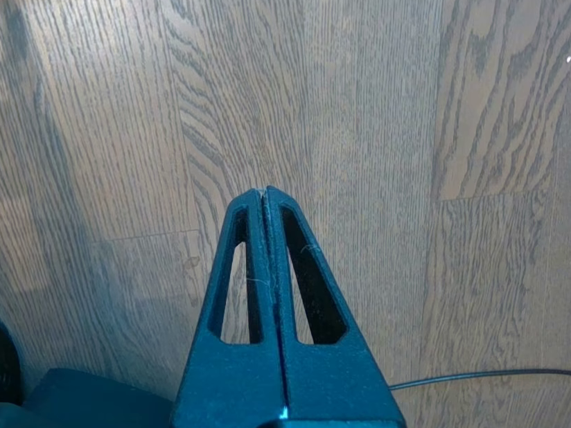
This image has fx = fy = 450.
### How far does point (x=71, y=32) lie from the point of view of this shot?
395 mm

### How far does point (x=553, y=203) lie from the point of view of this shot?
522 mm

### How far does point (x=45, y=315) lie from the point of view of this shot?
510 mm

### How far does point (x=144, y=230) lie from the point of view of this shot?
481 mm

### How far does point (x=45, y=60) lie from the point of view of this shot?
402 mm

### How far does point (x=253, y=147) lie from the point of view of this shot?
457 mm

